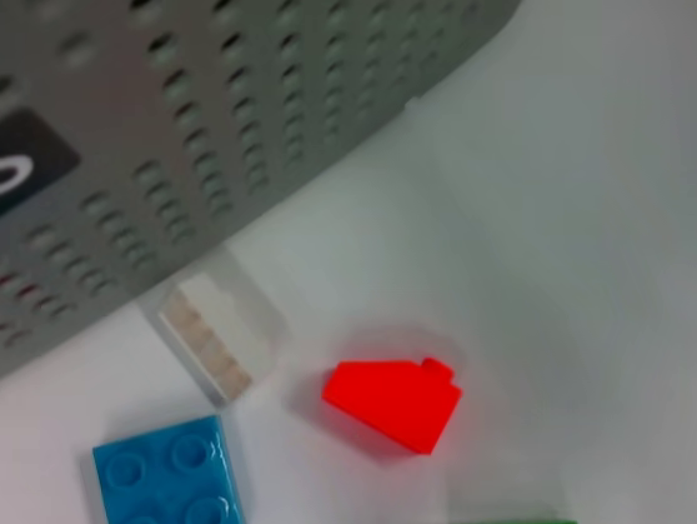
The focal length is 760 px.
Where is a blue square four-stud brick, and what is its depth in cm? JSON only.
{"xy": [169, 494], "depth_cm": 18.7}
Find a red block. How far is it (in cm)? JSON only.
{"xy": [405, 399], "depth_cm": 19.0}
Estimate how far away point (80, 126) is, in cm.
10.4
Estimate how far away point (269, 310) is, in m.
0.206
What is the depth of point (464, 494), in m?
0.201
